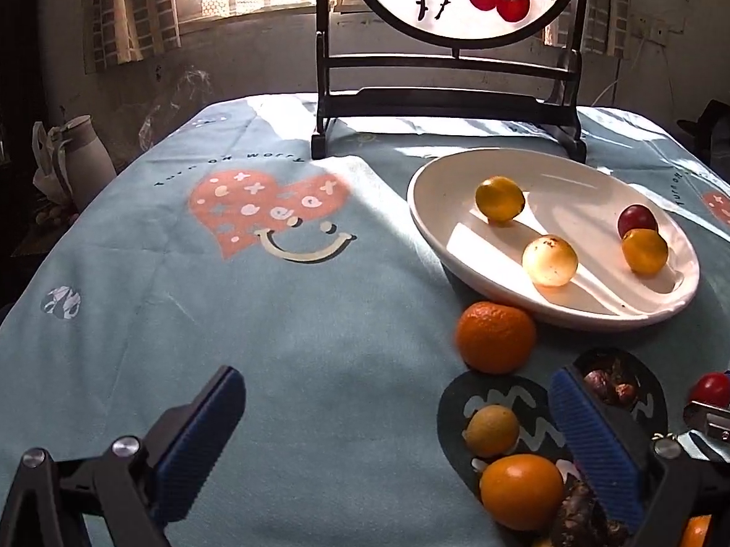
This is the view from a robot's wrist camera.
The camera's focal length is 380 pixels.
Turn the image upside down: which of the orange seen at x=496, y=338 or the yellow speckled fruit seen at x=500, y=198 would now appear lower? -> the yellow speckled fruit
Cropping away the half of the image with the part of the white plate seen at x=572, y=201, which half would be kept, left or right? -> left
Of two statements, 'the yellow speckled fruit seen at x=500, y=198 is left of the centre' and 'the yellow speckled fruit seen at x=500, y=198 is right of the centre', which is false, the first or the second? -> the first
Suppose the picture is shown in a mirror. Does the orange seen at x=496, y=338 then appear on the left? -> yes
